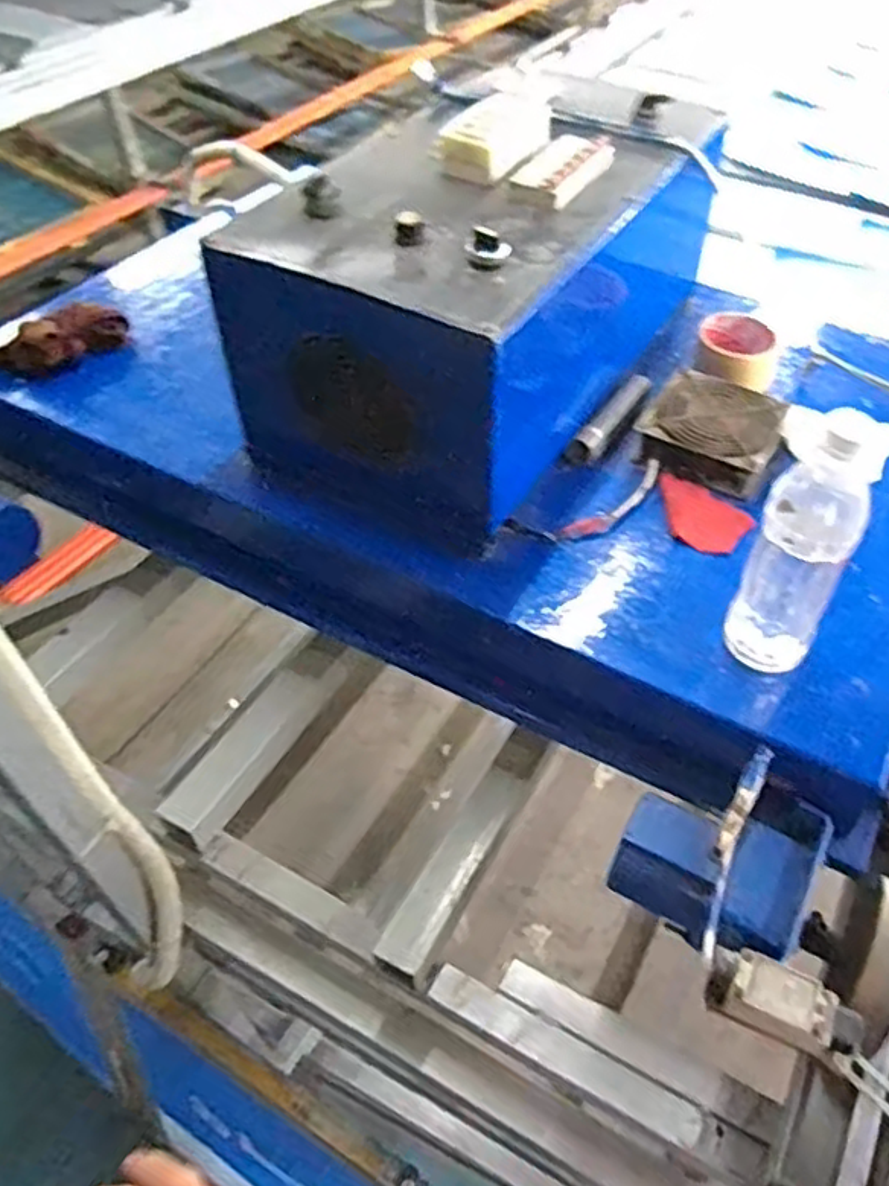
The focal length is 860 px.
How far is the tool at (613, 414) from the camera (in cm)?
81.2
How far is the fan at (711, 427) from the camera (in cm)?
79.7
